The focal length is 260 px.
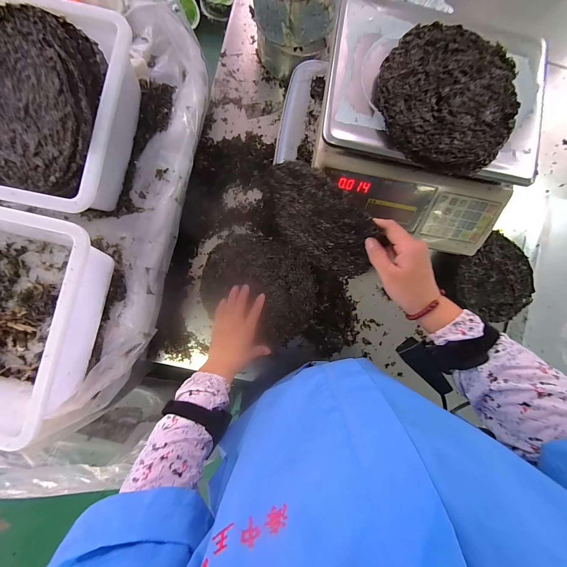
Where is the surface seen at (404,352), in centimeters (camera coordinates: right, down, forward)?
(15.2, 8.7, 33.1)

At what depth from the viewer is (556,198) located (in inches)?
29.42

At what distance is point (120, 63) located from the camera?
361 mm

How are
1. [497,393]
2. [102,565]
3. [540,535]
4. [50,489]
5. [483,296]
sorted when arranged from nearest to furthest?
[540,535] → [102,565] → [497,393] → [50,489] → [483,296]

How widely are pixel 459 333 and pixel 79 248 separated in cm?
45.9

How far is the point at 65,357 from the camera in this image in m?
0.343

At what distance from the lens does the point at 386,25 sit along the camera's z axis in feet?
1.254

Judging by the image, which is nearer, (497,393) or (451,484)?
(451,484)

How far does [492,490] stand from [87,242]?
45.7 centimetres

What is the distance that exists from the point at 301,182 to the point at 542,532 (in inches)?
13.52

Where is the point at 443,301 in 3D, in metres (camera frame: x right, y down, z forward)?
(0.186, 0.020, 0.305)

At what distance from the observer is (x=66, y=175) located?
371mm

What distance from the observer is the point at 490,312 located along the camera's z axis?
0.666 m

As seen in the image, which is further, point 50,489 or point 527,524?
point 50,489

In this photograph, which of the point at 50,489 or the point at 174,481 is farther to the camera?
the point at 50,489

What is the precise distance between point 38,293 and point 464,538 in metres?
0.591

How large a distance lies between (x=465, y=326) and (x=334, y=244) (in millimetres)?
192

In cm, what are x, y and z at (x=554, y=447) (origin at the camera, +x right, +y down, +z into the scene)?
(24.3, 14.7, 23.6)

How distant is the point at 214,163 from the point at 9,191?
0.381 meters

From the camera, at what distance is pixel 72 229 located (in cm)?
32.8

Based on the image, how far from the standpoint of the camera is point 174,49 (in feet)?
1.542

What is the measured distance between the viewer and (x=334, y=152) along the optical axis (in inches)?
15.72

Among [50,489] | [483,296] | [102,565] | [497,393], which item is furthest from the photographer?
[483,296]
